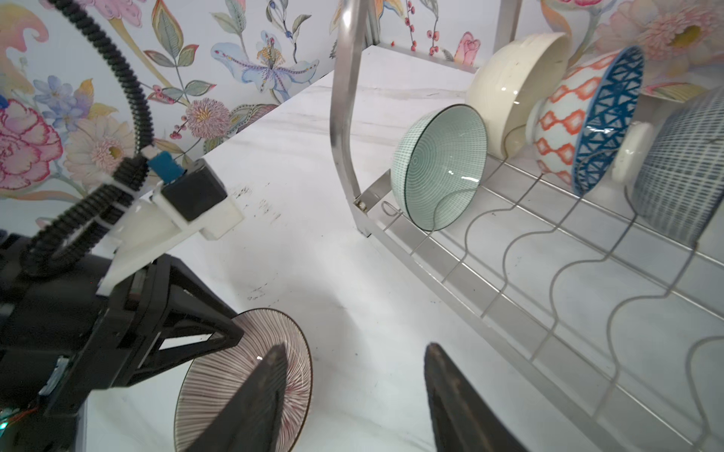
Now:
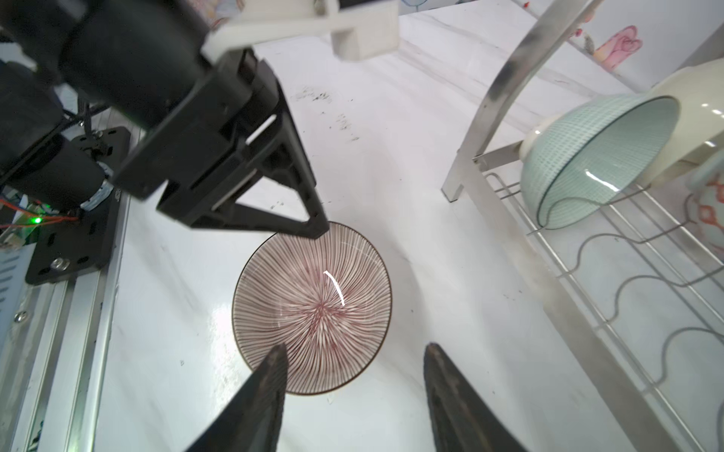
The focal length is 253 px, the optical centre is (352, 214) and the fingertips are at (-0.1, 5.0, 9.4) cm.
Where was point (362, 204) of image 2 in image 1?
[294, 273]
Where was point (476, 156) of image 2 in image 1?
[356, 199]
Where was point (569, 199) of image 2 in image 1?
[450, 196]
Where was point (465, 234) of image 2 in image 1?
[386, 260]
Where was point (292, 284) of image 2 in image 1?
[238, 381]
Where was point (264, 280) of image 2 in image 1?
[206, 391]
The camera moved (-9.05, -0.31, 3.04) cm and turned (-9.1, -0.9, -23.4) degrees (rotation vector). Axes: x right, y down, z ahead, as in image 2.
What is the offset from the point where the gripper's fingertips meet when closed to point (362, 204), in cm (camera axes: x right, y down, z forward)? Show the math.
Match in image 1: (294, 273)
Lens distortion: small
With the camera's turn undone = (294, 273) rotated by (9.1, 0.9, 23.4) degrees = (289, 206)
Parallax in x = 289 - 362 = -73 px
Pixels from centre = 289 - 352 = -63 px
Depth = (focal length * move right - pixels from centre * move ahead) / parallax = (253 * (-9.05) - (-63) * 3.04) / (-73) = (-2289.65 - (-191.52)) / (-73) = -2098.13 / (-73) = 28.7 cm
Right of the camera ~ 1.2 cm
Down from the camera ~ -1.0 cm
From the fingertips = (right, down, depth) - fingertips = (1.2, -1.0, 28.7) - (-0.1, 5.0, 9.4) = (1.3, -6.0, 19.3) cm
Between the fingers? no
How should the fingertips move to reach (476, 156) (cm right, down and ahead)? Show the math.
Match in image 1: (356, 199)
Lens distortion: small
With the camera's turn undone = (356, 199) rotated by (9.1, 0.9, 23.4) degrees = (374, 163)
Parallax in x = 374 - 476 = -102 px
Pixels from centre = 374 - 352 = 22 px
Depth = (focal length * move right - pixels from centre * move ahead) / parallax = (253 * (-9.05) - 22 * 3.04) / (-102) = (-2289.65 - 66.88) / (-102) = -2356.53 / (-102) = 23.1 cm
Right of the camera ~ 11.3 cm
Down from the camera ~ -4.9 cm
From the fingertips = (right, down, depth) - fingertips = (11.3, -4.9, 23.1) - (-0.1, 5.0, 9.4) = (11.4, -9.9, 13.7) cm
Between the fingers? no
